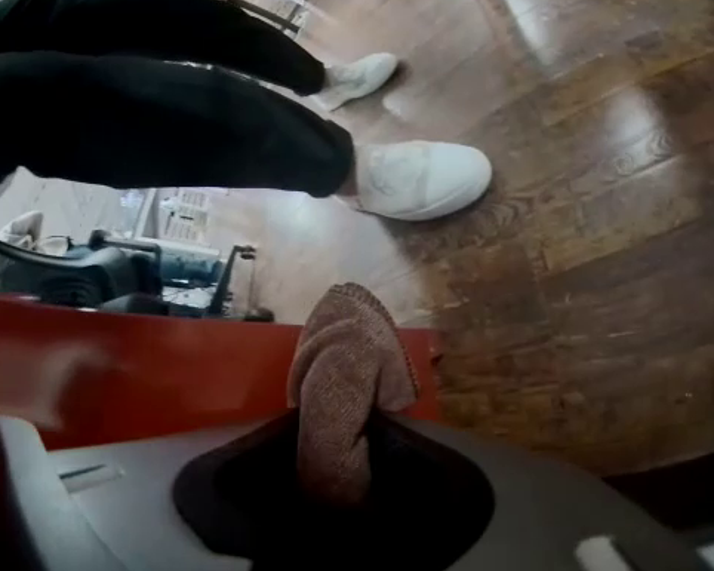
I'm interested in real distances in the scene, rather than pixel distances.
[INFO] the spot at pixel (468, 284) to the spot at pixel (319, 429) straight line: 235 millimetres.
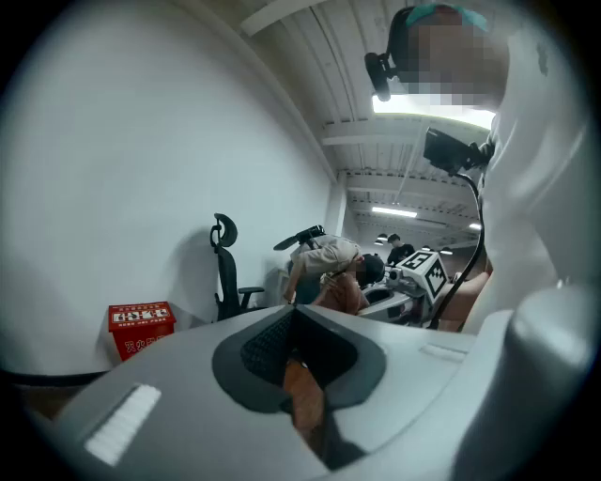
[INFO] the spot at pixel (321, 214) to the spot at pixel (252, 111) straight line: 1659 millimetres.
